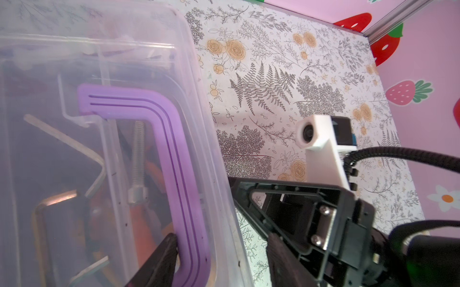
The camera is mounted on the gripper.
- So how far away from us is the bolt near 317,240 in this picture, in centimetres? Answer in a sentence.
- It's 11.5 cm away.
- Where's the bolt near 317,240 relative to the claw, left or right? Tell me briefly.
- Right.
